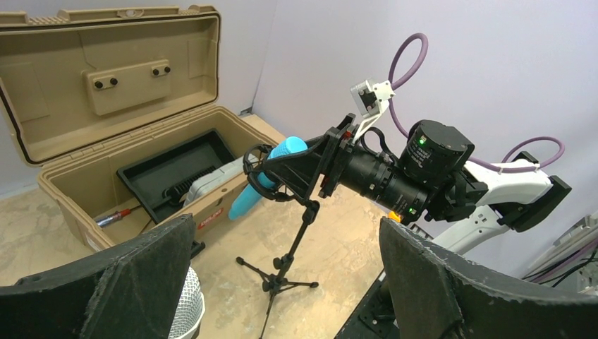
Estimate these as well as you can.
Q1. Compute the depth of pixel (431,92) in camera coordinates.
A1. Around 79.0cm.

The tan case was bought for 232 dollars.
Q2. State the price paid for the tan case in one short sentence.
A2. The tan case cost 232 dollars.

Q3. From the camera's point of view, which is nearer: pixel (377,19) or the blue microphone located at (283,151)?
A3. The blue microphone located at (283,151).

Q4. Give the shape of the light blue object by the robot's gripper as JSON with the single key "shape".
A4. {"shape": "cylindrical"}

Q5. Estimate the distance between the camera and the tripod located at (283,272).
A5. Around 57.4cm.

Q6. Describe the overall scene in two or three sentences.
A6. A black and white robot arm is gripping a light blue cylindrical object held near the top of a small black tripod stand. Behind it, an open tan hard case with a black tray inside sits on a light wood-like surface against a pale wall. Two dark gripper fingers show at the bottom corners of the view.

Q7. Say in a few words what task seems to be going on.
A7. Handling a blue object at a tripod stand

